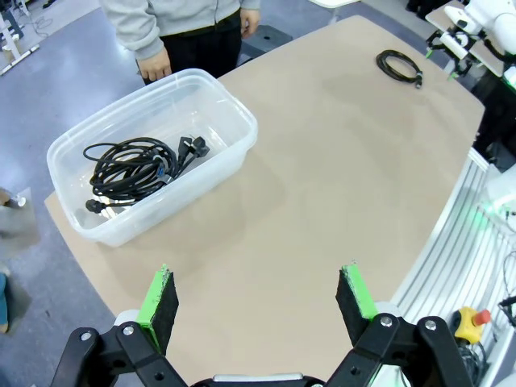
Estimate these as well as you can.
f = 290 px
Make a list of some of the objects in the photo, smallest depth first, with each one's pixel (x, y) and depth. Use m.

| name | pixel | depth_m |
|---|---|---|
| black power cable | [131, 171] | 0.493 |
| black power cable | [476, 367] | 0.515 |
| clear plastic bin | [191, 102] | 0.562 |
| black power cable | [380, 59] | 0.778 |

